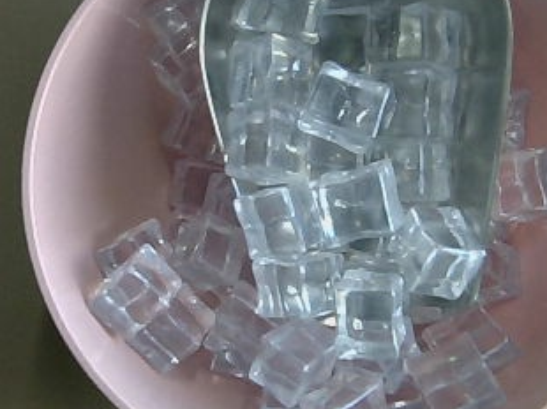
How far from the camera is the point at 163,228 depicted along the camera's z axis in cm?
32.6

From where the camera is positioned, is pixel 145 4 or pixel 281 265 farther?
pixel 145 4

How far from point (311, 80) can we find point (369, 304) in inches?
3.03

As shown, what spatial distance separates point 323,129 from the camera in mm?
272

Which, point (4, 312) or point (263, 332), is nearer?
point (263, 332)

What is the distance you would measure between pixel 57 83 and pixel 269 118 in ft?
0.233

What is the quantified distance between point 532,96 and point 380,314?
0.109m

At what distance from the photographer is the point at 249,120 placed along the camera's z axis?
275 millimetres

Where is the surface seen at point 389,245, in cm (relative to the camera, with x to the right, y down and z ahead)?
(3.8, 1.4, 27.4)

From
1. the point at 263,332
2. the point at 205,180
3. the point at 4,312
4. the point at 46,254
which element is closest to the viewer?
the point at 46,254

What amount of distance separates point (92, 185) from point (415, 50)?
0.125 meters

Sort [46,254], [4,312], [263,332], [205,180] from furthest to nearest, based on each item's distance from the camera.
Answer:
1. [4,312]
2. [205,180]
3. [263,332]
4. [46,254]

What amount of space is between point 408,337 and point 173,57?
0.434 ft

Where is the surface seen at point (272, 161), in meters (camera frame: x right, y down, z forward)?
(0.000, -0.014, 0.272)

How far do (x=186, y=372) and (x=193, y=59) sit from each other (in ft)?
0.384

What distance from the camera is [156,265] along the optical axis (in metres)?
0.288

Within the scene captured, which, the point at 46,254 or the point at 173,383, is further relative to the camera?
the point at 173,383

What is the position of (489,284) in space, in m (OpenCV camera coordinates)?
(0.082, 0.031, 0.315)

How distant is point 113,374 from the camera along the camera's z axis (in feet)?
0.859

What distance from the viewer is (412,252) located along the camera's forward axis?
0.886 feet

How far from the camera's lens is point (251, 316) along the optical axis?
289mm

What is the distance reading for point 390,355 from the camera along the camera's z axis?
0.862 ft

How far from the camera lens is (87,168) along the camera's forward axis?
29.5 centimetres
